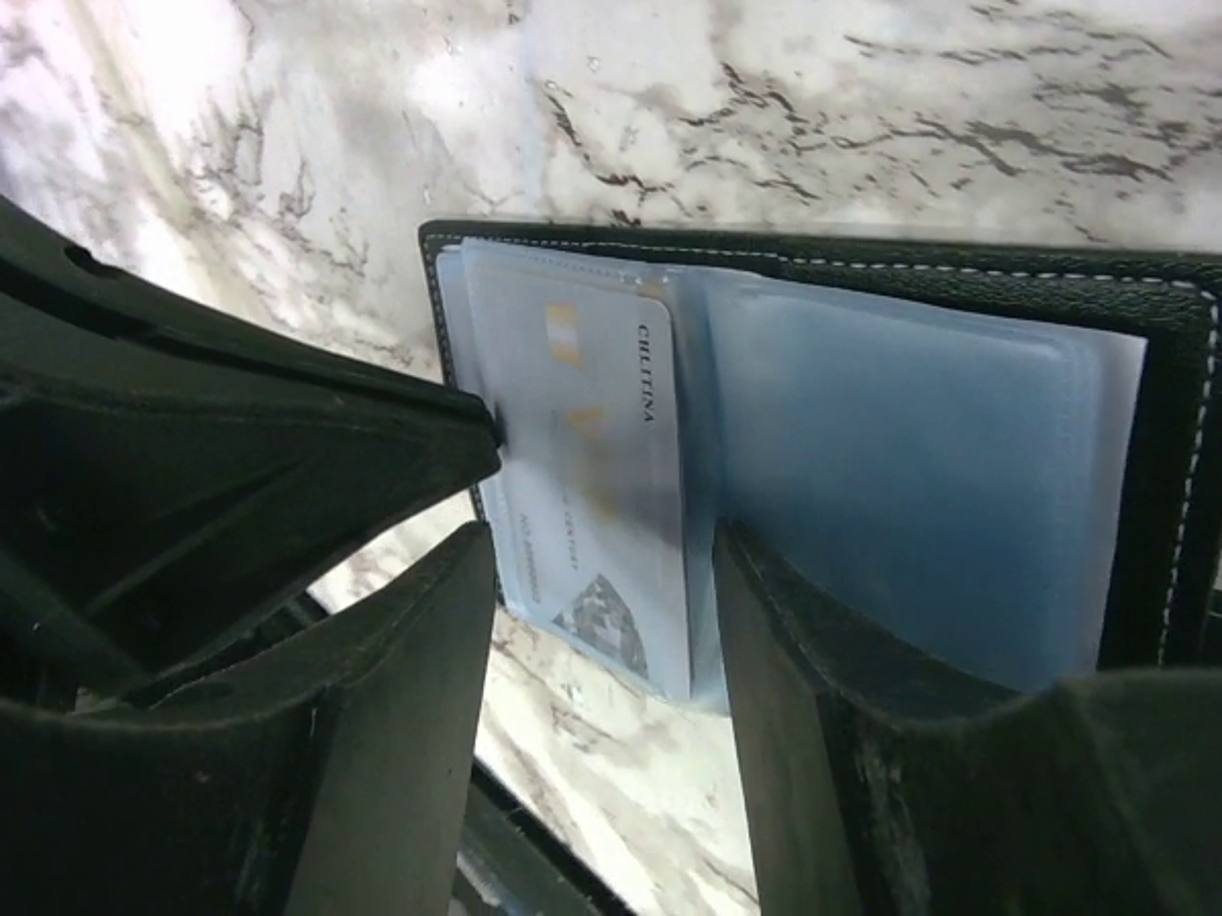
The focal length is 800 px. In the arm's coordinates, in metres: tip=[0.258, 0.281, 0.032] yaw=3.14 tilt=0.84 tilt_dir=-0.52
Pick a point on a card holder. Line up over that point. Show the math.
Card holder: pixel (1194, 309)
Where the gripper would land: (643, 513)
Offset right in the picture ≈ 0.077 m
Offset up in the picture ≈ 0.057 m
Picture right, in the arm's axes = (cos(yaw), sin(yaw)) = (cos(3.14), sin(3.14)) = (-1.000, 0.002)
Picture up, in the arm's axes = (-sin(yaw), cos(yaw)) = (-0.002, -1.000)
Move = offset right * picture right + offset up * picture up = 0.077 * (-1.000, 0.002) + 0.057 * (-0.002, -1.000) = (-0.077, -0.057) m
Target = tip + move = (0.258, 0.281) + (-0.077, -0.057) = (0.181, 0.224) m
Length of the move = sqrt((-0.077)^2 + (-0.057)^2) = 0.096 m
Lined up before the move (within 0.02 m)? 0.096 >= 0.02, so no
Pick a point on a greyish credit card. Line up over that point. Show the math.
Greyish credit card: pixel (578, 376)
Where the gripper would land: (643, 513)
Offset right in the picture ≈ -0.016 m
Offset up in the picture ≈ 0.024 m
Picture right, in the arm's axes = (cos(yaw), sin(yaw)) = (cos(3.14), sin(3.14)) = (-1.000, 0.002)
Picture up, in the arm's axes = (-sin(yaw), cos(yaw)) = (-0.002, -1.000)
Move = offset right * picture right + offset up * picture up = -0.016 * (-1.000, 0.002) + 0.024 * (-0.002, -1.000) = (0.016, -0.024) m
Target = tip + move = (0.258, 0.281) + (0.016, -0.024) = (0.274, 0.257) m
Length of the move = sqrt(0.016^2 + (-0.024)^2) = 0.029 m
Lined up before the move (within 0.02 m)? 0.029 >= 0.02, so no
